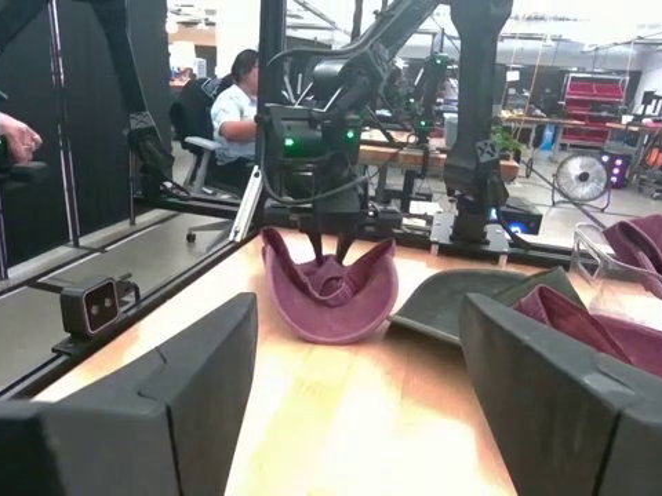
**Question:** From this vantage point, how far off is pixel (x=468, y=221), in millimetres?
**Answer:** I'd estimate 749 millimetres.

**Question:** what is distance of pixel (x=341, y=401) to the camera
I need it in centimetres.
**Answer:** Depth: 38.2 centimetres.

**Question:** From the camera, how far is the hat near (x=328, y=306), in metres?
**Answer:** It's 0.506 metres away.

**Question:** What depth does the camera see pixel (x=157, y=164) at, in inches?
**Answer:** 31.4 inches from the camera.

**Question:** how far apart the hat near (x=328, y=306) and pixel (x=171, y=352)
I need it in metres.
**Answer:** About 0.435 metres, straight-line.

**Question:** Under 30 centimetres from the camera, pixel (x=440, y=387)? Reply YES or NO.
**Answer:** NO.

